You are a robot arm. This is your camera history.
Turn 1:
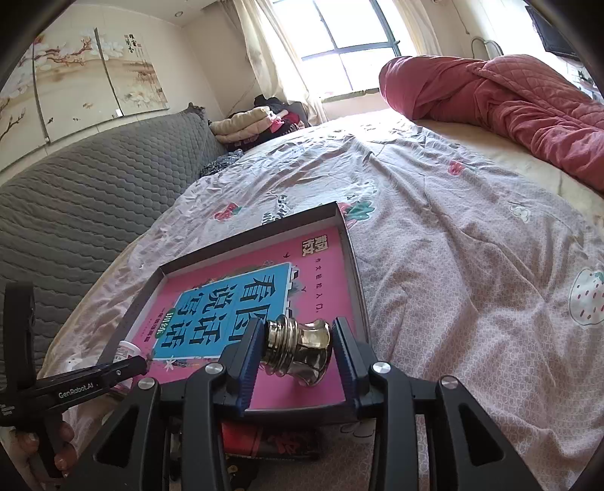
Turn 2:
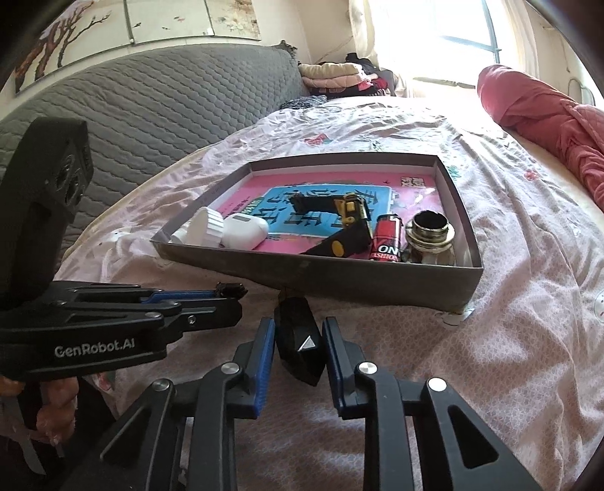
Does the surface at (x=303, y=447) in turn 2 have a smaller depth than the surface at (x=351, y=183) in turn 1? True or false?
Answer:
True
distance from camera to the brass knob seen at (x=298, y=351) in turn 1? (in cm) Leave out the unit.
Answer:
10.5
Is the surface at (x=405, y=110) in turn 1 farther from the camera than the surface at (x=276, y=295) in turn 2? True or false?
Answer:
True
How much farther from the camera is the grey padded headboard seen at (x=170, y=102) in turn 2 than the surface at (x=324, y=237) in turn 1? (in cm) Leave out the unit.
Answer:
35.0
